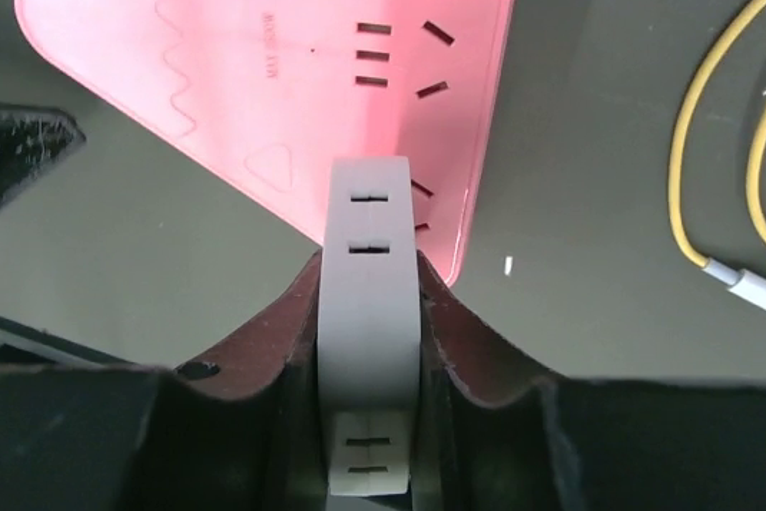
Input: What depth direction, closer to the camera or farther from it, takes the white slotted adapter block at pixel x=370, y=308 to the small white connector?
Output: Farther
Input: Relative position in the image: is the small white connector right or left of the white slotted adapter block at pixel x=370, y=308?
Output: Right
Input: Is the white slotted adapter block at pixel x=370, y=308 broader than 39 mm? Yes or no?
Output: No
